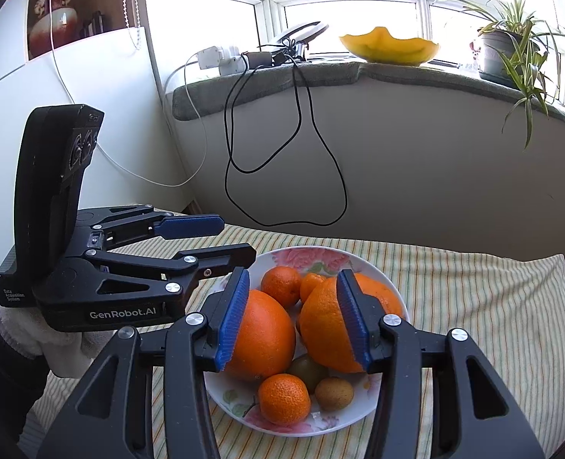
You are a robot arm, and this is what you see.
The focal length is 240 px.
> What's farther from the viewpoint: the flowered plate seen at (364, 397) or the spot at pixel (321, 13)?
the spot at pixel (321, 13)
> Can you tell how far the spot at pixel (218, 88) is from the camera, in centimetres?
40 cm
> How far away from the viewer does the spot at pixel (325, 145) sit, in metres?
0.41 m
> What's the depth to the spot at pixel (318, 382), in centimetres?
14 cm
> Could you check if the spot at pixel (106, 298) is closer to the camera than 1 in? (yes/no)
no
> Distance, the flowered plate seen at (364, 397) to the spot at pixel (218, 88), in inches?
20 in
